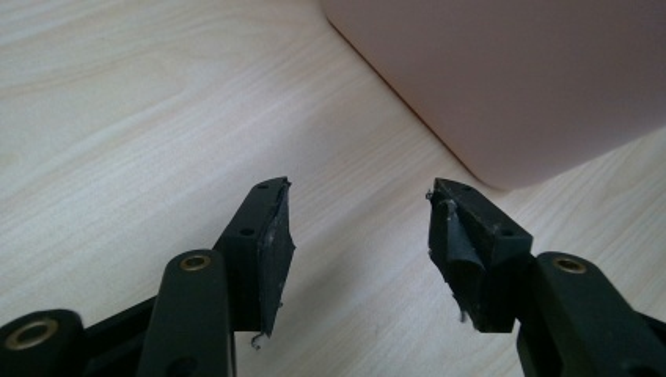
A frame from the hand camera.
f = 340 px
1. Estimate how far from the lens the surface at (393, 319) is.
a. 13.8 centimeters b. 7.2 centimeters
a.
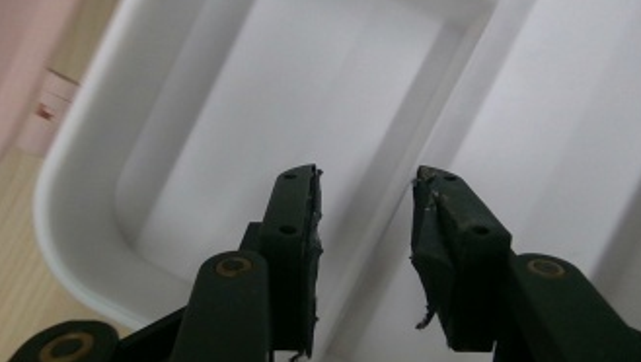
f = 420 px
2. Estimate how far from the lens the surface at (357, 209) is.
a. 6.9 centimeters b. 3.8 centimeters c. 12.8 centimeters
c.
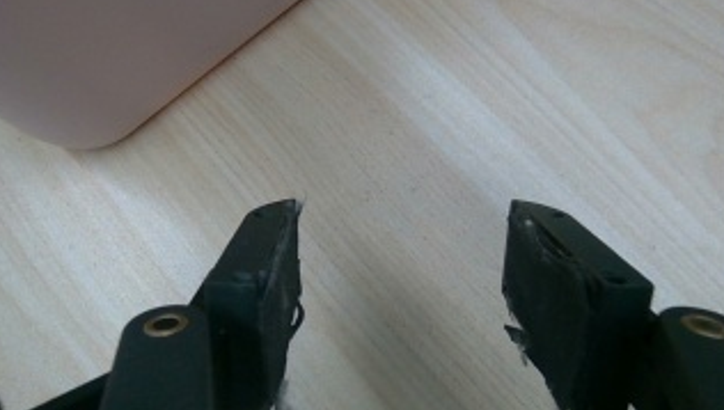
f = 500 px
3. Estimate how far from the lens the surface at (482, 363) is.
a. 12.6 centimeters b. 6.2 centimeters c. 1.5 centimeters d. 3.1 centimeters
a.
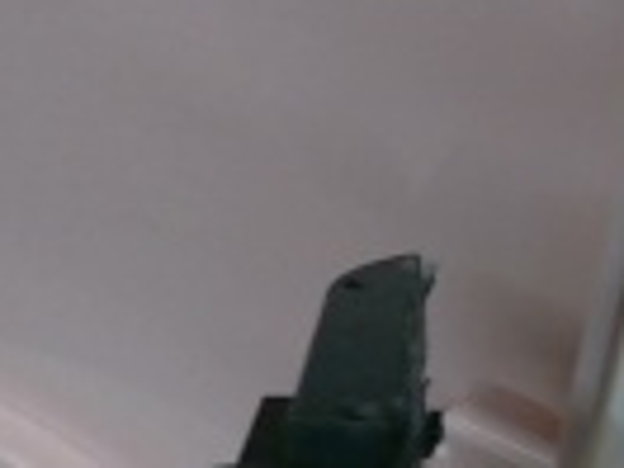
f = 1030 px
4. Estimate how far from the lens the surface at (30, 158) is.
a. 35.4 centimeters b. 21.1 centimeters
b.
